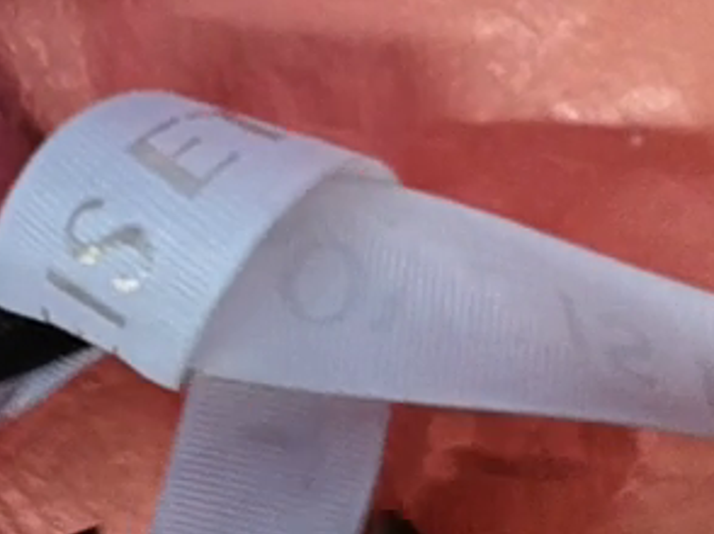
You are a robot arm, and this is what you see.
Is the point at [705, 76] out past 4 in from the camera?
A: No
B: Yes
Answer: A
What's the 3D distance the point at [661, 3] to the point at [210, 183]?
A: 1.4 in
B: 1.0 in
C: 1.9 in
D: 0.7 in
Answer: C
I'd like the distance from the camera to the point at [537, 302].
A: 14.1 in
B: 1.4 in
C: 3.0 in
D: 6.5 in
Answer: C
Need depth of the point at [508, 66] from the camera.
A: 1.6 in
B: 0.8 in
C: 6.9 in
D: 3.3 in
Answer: D
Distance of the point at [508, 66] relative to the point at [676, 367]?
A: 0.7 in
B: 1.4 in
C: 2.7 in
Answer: B
